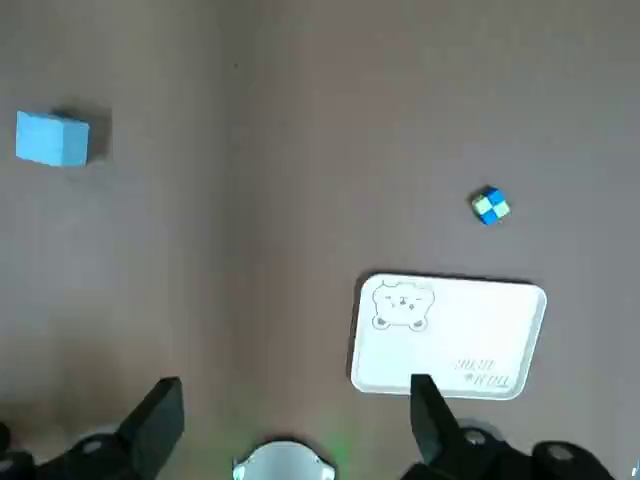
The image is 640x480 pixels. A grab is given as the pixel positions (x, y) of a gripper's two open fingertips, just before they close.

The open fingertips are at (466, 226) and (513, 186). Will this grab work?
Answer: Yes

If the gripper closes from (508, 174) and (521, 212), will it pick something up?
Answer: No

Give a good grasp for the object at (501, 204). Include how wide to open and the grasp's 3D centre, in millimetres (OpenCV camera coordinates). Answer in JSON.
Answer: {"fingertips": [[471, 218], [506, 193]], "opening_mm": 64, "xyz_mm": [255, -55, 589]}

